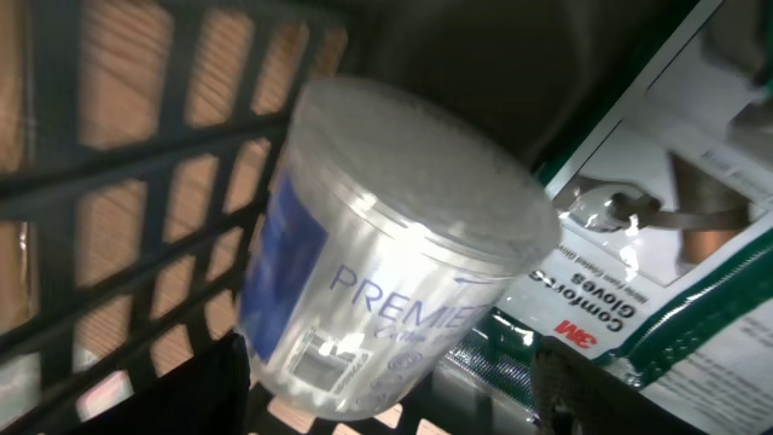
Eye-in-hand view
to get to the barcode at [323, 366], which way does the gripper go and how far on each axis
1.7 cm left, 1.3 cm down, 0.9 cm forward
